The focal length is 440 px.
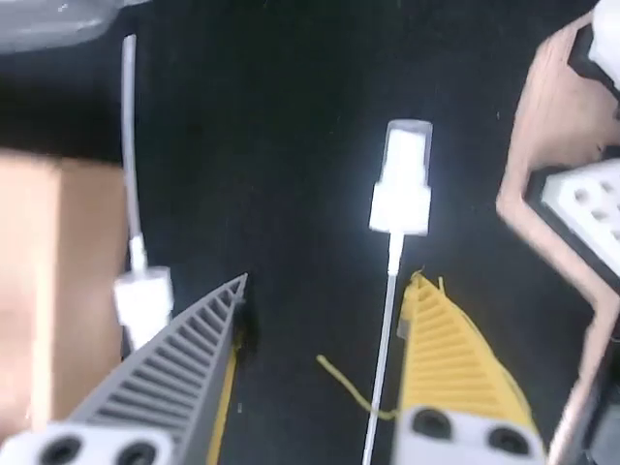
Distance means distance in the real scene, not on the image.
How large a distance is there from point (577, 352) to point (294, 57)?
0.172 metres

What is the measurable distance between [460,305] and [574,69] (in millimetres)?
104

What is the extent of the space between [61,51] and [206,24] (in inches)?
2.83

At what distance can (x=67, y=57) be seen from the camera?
0.680ft

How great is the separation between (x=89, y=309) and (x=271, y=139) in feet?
0.344

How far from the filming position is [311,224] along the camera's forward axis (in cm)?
19.7

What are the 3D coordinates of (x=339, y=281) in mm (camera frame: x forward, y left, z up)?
(197, -18, -24)

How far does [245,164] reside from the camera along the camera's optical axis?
0.651 ft

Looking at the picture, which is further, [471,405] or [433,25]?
[433,25]

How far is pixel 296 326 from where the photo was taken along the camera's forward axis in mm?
202

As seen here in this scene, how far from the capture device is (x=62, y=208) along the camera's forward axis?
160mm

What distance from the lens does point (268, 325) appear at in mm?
203

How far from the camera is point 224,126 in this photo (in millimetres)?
198

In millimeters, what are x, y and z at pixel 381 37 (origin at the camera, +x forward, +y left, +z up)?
(185, -34, 80)

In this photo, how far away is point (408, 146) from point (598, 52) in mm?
73

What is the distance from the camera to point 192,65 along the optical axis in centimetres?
19.9

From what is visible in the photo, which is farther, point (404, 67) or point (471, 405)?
point (404, 67)

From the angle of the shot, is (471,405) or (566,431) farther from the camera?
(566,431)

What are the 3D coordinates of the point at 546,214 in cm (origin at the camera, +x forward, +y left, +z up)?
(17.9, -10.0, 0.5)

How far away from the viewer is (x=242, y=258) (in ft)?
0.666

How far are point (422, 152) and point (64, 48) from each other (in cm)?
17.1
